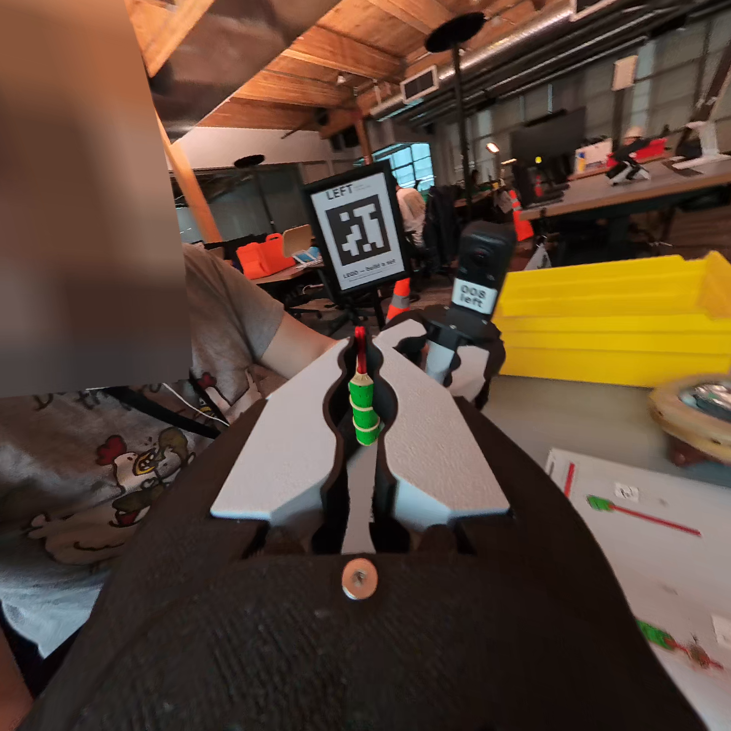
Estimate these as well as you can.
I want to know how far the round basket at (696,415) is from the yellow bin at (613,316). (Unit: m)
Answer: 0.131 m
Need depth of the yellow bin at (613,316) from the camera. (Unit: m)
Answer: 0.343 m
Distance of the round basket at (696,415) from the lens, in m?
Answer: 0.253 m
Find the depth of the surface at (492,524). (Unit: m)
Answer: 0.062 m
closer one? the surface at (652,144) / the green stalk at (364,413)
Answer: The green stalk at (364,413)
